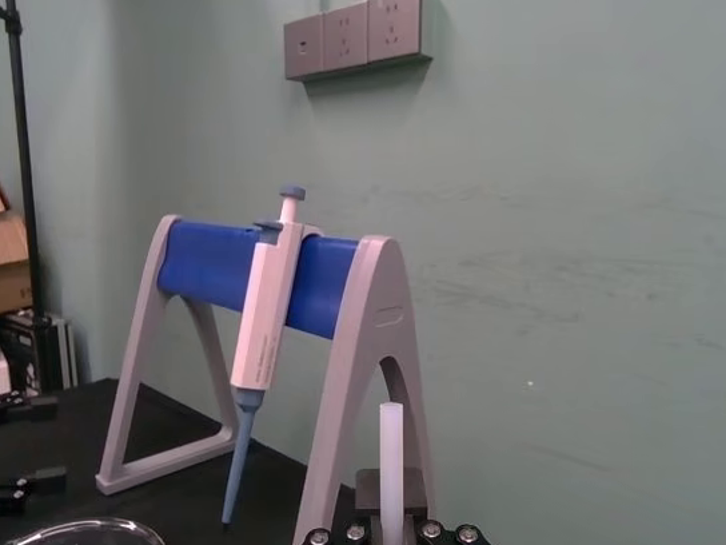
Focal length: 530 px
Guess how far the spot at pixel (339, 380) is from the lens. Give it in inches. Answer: Estimated at 13.0 inches.
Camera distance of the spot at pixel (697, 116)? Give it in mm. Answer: The camera is 550 millimetres from the spot at pixel (697, 116).
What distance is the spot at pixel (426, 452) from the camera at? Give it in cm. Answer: Around 40.4 centimetres.
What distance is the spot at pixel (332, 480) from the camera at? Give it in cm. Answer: That's 32.5 centimetres.
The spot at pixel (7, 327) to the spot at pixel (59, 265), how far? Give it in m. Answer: Straight line: 0.247 metres.
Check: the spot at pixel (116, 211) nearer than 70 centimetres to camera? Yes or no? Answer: No
